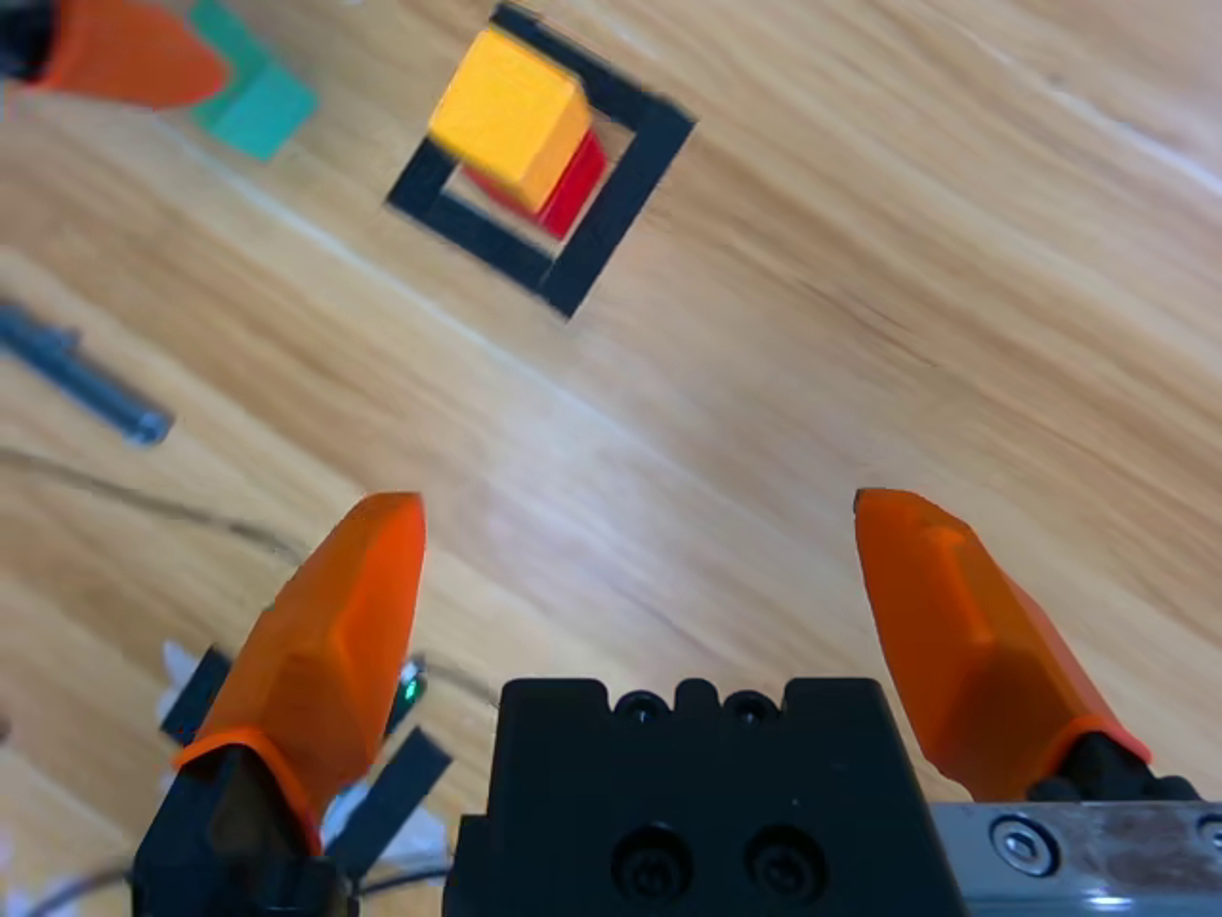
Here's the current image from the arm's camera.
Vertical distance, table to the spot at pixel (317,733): 24.6 centimeters
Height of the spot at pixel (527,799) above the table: 27.1 centimeters
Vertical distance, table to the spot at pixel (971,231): 0.0 centimeters
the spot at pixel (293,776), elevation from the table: 25.4 centimeters
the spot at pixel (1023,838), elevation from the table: 26.0 centimeters
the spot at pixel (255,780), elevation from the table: 26.0 centimeters
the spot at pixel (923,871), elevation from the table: 27.4 centimeters
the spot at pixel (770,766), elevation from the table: 26.5 centimeters
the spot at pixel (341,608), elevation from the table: 23.8 centimeters
